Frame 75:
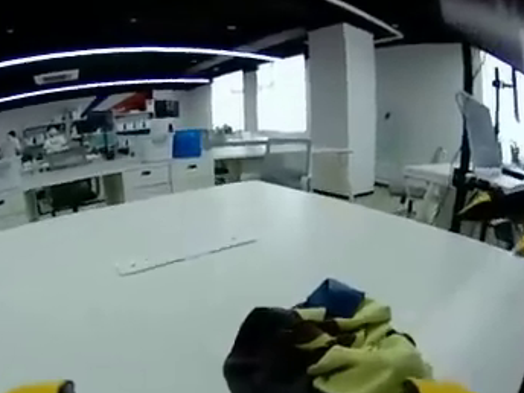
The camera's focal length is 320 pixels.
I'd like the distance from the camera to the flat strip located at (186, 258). It's roughly 2 feet from the lens.
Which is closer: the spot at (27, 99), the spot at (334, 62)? the spot at (334, 62)
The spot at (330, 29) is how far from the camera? I'd estimate 14 feet.
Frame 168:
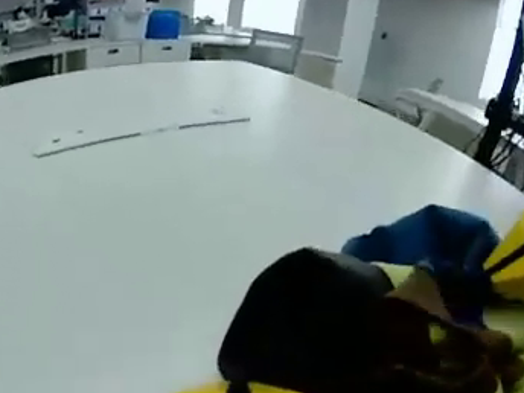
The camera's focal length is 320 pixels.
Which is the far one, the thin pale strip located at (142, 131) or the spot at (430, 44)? the spot at (430, 44)
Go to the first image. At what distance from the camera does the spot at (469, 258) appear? It's roughly 2 feet from the lens.
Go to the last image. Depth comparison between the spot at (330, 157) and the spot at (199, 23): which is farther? Farther: the spot at (199, 23)
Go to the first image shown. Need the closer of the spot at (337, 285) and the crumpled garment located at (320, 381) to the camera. That would be the crumpled garment located at (320, 381).
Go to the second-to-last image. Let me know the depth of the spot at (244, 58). Roughly 21 feet from the viewpoint.
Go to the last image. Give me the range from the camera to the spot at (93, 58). 6 feet.
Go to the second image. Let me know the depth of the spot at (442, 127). 7 feet from the camera.
